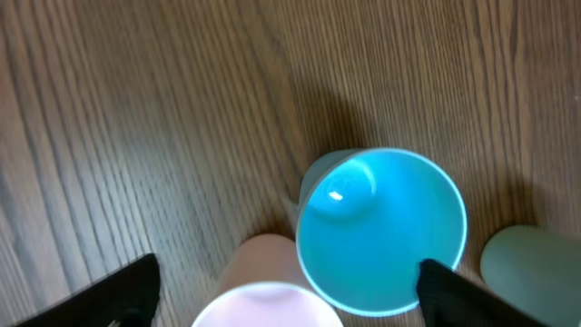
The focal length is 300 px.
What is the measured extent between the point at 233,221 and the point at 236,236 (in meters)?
0.012

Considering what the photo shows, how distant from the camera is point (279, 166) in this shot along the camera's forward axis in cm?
20.5

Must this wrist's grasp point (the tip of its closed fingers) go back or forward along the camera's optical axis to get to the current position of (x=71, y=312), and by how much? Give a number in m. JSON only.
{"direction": "back", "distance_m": 0.036}

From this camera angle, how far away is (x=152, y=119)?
0.640 feet

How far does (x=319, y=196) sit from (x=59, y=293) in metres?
0.199

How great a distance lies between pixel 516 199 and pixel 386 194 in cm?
10.9

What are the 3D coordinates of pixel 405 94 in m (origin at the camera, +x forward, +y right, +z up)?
(0.202, 0.078, 0.049)

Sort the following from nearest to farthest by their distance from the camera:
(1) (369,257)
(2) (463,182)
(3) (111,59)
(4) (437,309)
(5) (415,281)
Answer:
(4) (437,309) → (5) (415,281) → (1) (369,257) → (3) (111,59) → (2) (463,182)

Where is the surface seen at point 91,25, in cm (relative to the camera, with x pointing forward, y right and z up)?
(18.4, -12.7, 8.8)

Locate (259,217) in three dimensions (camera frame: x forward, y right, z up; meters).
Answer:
(0.210, -0.023, -0.037)

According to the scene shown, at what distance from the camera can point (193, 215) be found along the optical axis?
0.680ft

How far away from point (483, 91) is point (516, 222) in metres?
0.103

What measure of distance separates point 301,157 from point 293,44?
75mm

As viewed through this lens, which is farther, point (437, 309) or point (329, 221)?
point (329, 221)

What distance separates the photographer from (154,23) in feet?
0.611

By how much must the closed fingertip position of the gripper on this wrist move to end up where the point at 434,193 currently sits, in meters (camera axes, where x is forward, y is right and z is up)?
(0.053, 0.073, 0.019)

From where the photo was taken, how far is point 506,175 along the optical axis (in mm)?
216

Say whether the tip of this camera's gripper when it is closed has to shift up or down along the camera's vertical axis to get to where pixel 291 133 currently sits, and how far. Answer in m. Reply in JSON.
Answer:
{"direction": "up", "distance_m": 0.055}

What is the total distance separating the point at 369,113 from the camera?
7.99 inches

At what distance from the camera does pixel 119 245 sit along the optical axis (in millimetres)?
207

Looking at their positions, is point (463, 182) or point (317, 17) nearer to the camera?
point (317, 17)

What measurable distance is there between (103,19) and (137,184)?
0.108 m

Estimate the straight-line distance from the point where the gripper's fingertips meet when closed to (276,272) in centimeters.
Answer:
5.1

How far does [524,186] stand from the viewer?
0.715ft

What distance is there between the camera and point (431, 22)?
0.643ft

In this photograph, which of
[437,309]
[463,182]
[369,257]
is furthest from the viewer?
[463,182]

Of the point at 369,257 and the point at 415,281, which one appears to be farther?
the point at 369,257
